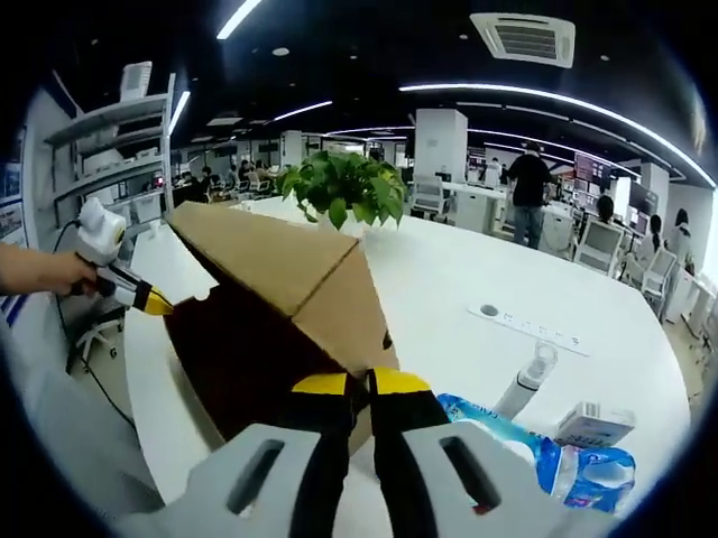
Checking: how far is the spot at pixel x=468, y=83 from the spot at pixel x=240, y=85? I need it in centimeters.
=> 405.2 cm
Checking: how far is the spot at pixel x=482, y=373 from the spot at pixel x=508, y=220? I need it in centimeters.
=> 275.4 cm
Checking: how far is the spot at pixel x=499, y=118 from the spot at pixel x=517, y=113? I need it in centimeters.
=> 64.4 cm
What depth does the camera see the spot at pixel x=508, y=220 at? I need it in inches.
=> 94.7 in
